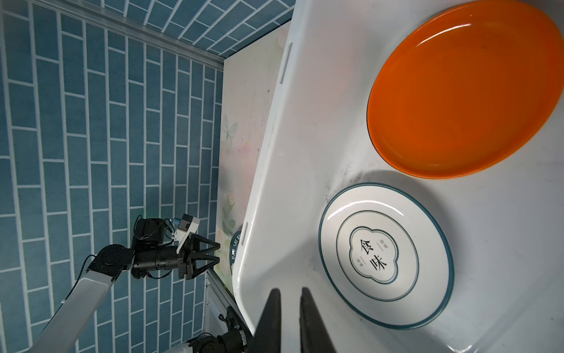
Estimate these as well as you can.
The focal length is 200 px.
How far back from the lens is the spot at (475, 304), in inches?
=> Somewhere near 8.2 in.
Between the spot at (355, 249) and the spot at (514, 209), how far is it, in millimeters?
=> I'd say 178 mm.
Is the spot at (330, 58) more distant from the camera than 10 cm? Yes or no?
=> Yes.
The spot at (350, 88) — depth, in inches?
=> Roughly 10.3 in.
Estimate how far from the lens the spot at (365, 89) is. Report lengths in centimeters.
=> Looks like 27.7 cm.
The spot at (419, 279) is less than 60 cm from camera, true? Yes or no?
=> Yes.
